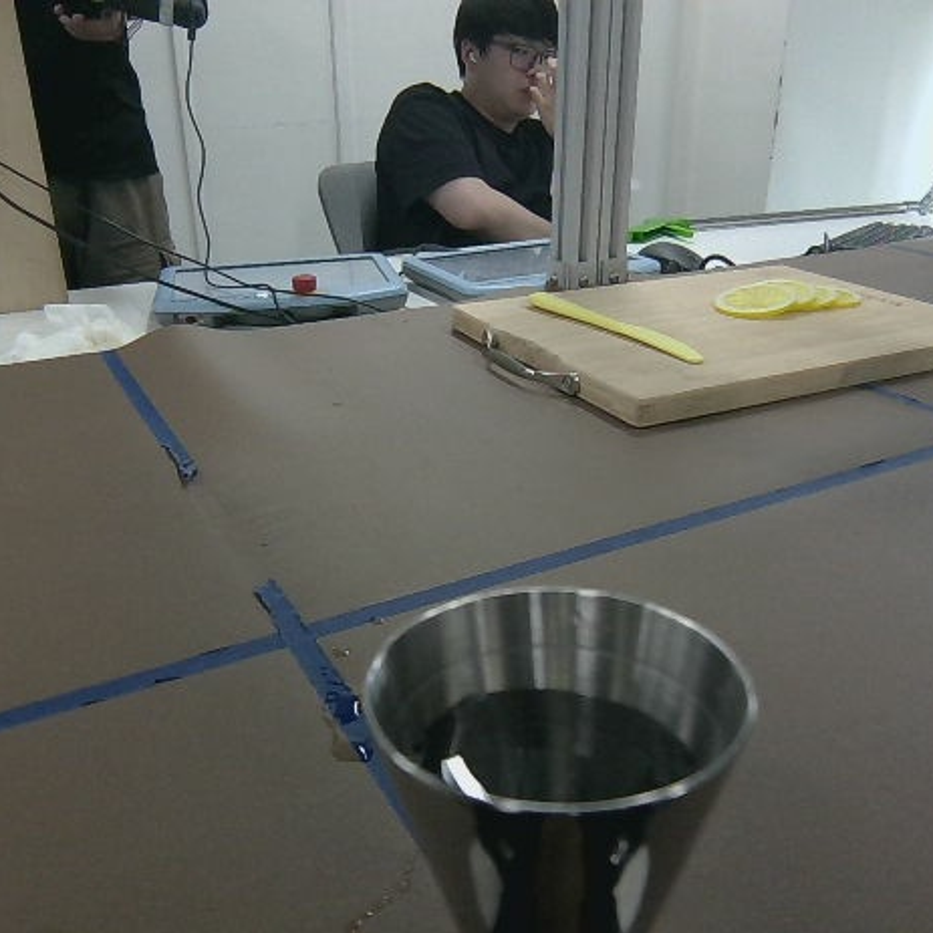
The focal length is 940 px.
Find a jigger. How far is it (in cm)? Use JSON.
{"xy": [561, 730], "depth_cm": 19.9}
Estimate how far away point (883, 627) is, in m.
0.343
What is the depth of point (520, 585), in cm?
37.1
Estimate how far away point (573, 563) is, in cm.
38.7
